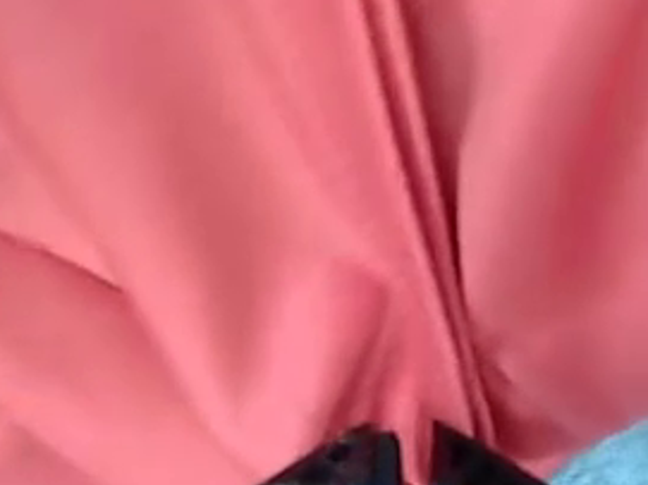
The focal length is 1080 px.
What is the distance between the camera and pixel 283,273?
12.9 centimeters
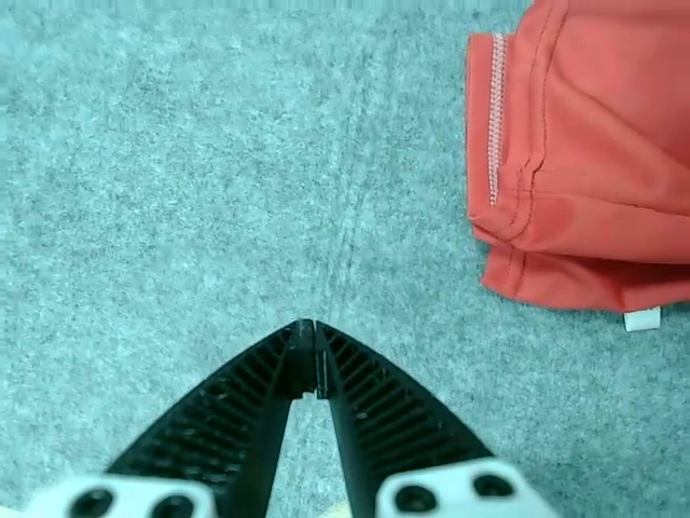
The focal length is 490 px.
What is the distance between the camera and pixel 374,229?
25.6 centimeters
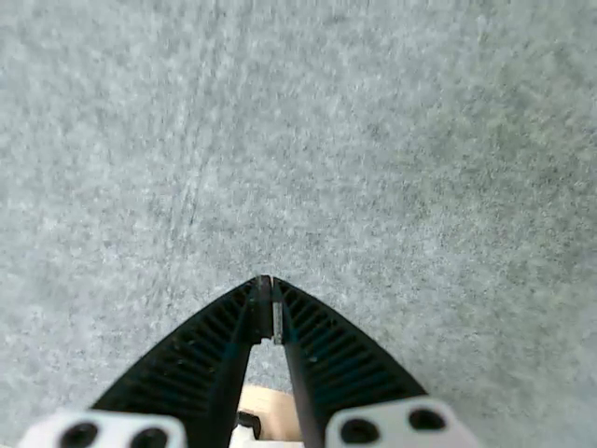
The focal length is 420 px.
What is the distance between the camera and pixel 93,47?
21.4 centimeters
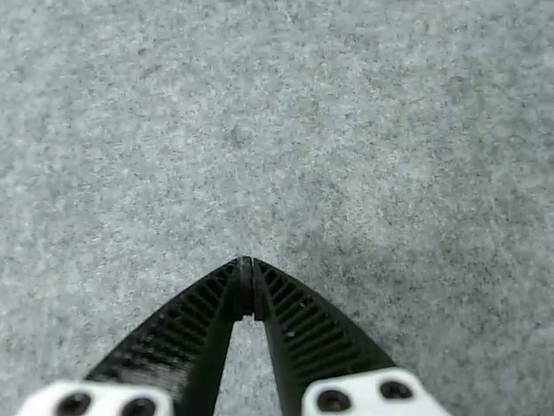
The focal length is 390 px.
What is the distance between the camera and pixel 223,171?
17.3 centimeters
